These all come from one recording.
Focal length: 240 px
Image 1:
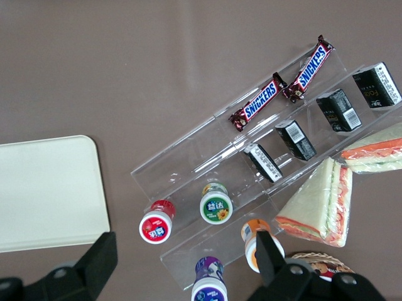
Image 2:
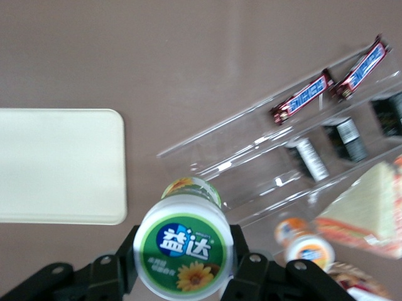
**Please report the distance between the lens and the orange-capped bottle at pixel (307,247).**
32 centimeters

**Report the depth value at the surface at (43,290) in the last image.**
9 centimeters

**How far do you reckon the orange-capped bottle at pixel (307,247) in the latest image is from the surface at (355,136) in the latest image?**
20 centimeters

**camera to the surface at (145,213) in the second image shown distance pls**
56 centimeters

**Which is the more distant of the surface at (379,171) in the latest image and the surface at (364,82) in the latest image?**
The surface at (364,82) in the latest image

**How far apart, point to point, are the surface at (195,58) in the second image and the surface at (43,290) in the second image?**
50 centimeters

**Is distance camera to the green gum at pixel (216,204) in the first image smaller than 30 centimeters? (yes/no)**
No

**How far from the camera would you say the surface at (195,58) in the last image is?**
52 centimeters

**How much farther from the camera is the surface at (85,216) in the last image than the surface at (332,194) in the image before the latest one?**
21 centimeters

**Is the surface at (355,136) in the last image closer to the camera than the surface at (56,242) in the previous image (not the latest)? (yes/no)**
Yes

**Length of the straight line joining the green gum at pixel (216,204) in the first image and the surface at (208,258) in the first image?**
10 centimeters

